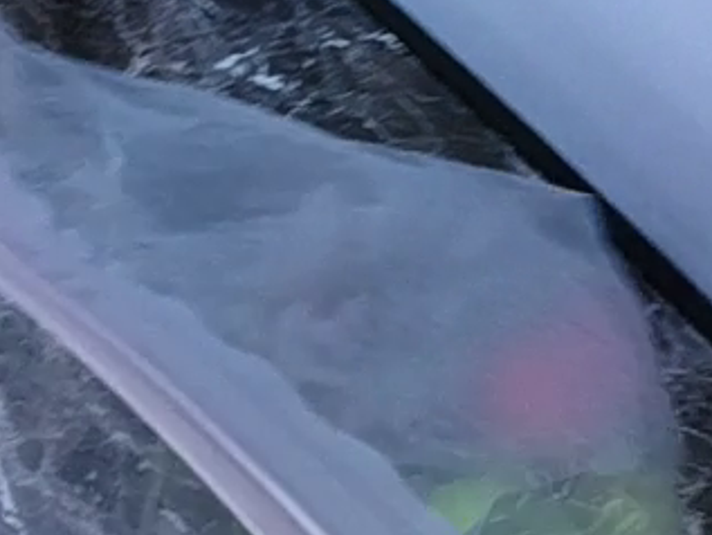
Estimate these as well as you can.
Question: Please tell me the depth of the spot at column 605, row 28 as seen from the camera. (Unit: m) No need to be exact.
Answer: approx. 0.40 metres

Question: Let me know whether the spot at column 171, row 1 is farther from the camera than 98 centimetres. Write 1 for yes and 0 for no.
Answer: 0

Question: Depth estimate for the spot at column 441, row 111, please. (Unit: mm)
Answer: approx. 476 millimetres

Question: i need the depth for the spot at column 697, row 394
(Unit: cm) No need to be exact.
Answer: approx. 44 centimetres

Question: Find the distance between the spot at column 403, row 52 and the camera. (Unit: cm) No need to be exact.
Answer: approx. 49 centimetres

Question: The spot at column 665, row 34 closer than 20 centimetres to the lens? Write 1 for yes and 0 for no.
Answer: 0

